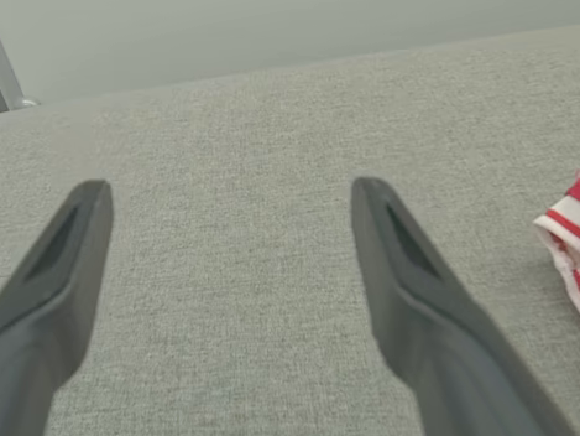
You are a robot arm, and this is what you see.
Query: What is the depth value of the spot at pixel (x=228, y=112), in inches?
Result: 16.0
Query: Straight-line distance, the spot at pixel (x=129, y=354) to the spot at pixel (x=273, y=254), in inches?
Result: 3.1
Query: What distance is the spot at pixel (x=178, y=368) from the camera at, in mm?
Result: 247
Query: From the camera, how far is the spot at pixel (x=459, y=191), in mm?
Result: 306
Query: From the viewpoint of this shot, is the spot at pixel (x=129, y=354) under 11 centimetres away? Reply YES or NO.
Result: NO
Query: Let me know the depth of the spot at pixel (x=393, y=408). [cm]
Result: 22.6
